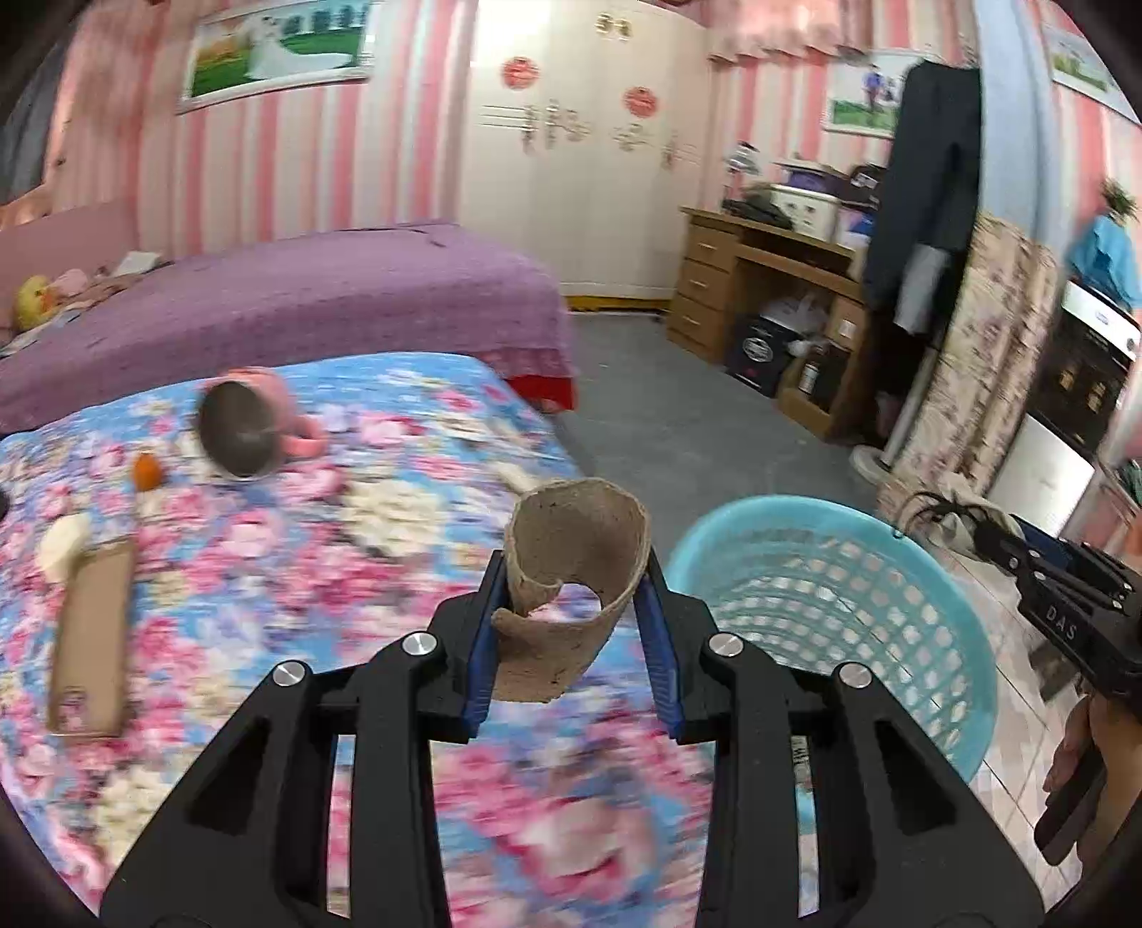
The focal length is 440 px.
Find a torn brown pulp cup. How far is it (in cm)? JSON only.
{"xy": [572, 571], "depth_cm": 12.2}
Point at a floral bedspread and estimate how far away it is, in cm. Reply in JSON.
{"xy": [358, 571], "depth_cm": 21.3}
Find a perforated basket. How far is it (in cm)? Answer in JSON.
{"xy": [844, 591], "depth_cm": 31.0}
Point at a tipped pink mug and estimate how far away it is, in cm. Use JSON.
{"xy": [251, 434], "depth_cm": 27.8}
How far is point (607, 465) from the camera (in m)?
1.23
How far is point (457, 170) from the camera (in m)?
1.96
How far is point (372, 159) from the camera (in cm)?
207.7
